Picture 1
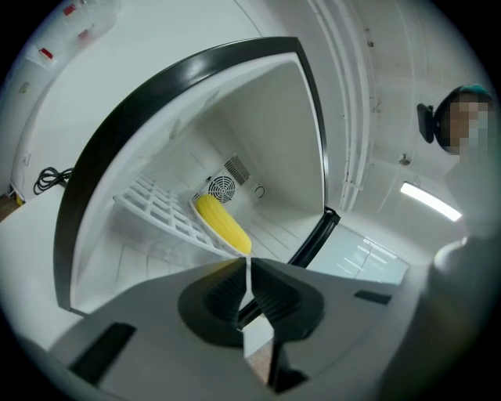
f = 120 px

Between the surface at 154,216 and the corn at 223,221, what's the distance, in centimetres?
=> About 13cm
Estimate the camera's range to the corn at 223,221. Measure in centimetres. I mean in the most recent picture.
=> About 23cm
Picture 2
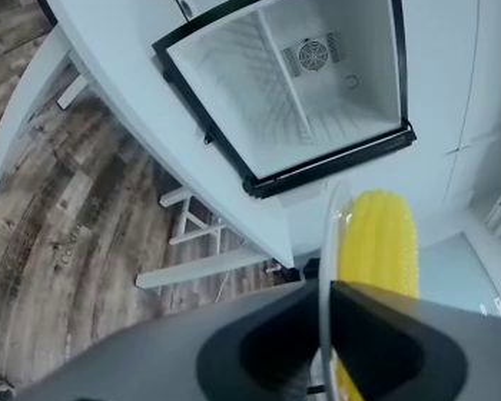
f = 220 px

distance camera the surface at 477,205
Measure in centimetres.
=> About 188cm
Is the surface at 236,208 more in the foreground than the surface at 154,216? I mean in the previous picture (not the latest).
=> No
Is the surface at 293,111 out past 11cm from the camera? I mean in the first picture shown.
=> Yes
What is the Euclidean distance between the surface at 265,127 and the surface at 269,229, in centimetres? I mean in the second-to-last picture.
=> About 30cm
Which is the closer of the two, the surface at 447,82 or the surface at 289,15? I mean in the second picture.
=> The surface at 289,15
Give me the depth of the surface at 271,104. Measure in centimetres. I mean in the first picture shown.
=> About 16cm
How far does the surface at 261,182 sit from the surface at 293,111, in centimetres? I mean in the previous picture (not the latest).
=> About 28cm
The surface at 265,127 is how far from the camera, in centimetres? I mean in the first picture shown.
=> About 22cm
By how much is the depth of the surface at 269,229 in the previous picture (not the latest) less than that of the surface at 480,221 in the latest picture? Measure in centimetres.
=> 141cm
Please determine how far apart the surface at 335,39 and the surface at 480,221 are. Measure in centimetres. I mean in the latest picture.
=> About 315cm
